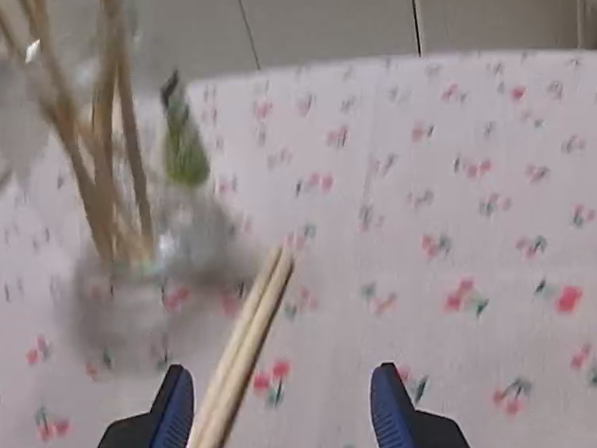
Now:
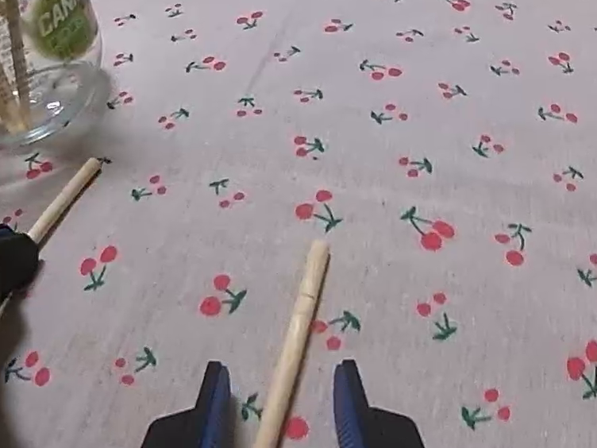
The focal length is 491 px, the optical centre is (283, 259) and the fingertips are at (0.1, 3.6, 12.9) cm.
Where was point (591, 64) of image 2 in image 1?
out of view
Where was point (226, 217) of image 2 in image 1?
[383, 321]
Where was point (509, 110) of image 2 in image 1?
[586, 180]
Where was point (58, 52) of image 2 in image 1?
[187, 180]
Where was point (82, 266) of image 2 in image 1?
[256, 383]
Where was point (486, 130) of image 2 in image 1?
[575, 202]
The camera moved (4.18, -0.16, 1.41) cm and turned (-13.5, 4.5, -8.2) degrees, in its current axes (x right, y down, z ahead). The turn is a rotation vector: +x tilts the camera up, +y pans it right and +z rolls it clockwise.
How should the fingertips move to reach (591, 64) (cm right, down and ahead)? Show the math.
In image 1: out of view, so can't triangulate
Depth by eye ≈ 19.3 cm
Right of the camera ≈ 15.3 cm
Down from the camera ≈ -9.6 cm
Offset = (right, down, depth) − fingertips = (15.3, -9.6, 19.3) − (0.1, 3.6, 12.9) = (15.2, -13.2, 6.4) cm
Between the fingers? no
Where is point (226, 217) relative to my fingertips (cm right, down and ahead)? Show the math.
In image 1: (383, 321)
Lens distortion: small
Corrected for the turn = (383, 321) rotated by (13.5, -4.5, 8.2) degrees = (342, 216)
Shift in x = 342 − 226 = 116 px
Pixels from centre = 342 − 283 = 59 px
Depth = (focal length × move right − pixels from centre × move ahead) ÷ shift = (491 × 4.18 − 59 × 1.41) ÷ 116 = (2052.38 − 83.19) ÷ 116 = 1969.19 ÷ 116 = 17.0 cm
Right of the camera = (x − centre x) × depth ÷ focal length = (226 − 283) × 17.0 ÷ 491 = -2.0 cm
Down from the camera = (y − centre y) × depth ÷ focal length = (217 − 259) × 17.0 ÷ 491 = -1.5 cm
Offset = (right, down, depth) − fingertips = (-2.0, -1.5, 17.0) − (0.1, 3.6, 12.9) = (-2.1, -5.1, 4.1) cm
Between the fingers? no
